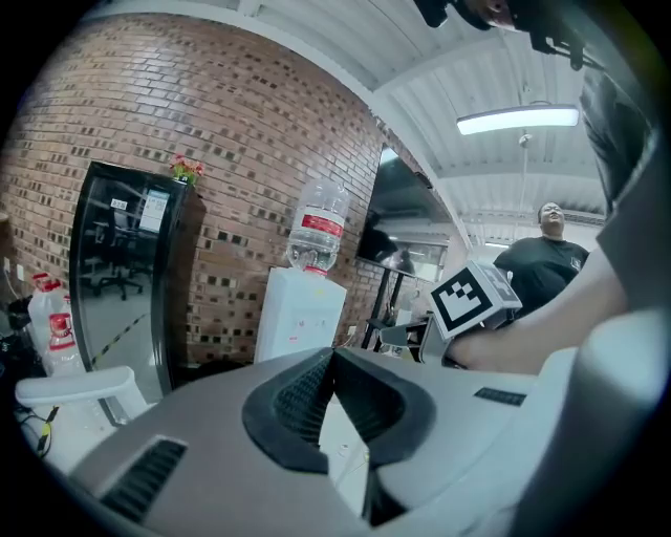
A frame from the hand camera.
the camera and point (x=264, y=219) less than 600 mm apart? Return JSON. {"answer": false}
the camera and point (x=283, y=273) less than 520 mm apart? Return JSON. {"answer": false}
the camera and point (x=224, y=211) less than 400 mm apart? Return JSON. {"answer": false}
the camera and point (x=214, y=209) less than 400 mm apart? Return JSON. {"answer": false}
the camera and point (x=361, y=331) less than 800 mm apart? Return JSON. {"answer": false}
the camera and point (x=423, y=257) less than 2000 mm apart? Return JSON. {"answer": true}
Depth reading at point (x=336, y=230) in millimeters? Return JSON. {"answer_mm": 722}
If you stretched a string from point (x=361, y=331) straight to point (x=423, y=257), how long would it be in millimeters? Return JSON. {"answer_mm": 966}
